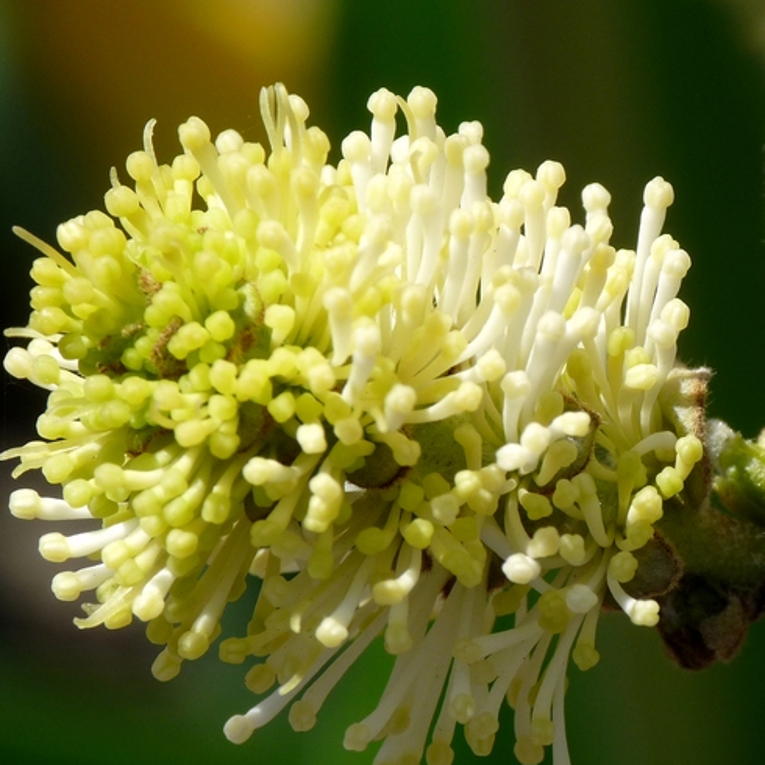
1. how far away is the white flower spike at (359, 423) from the camera in this shot
82mm
2. How far off is the point at (341, 592) from whoever took this picture?
85mm
3. Give me the range from the camera to the point at (219, 464).
83mm
4. What's the range from the camera to the point at (403, 239)?
87mm
5. So how far away from us is the point at (567, 461) in this picture?
84mm
6. Let me check the distance from the point at (403, 239) to the white flower spike at (359, 423).
10mm
7. From the point at (219, 464), how far is the point at (341, 592)?
8mm
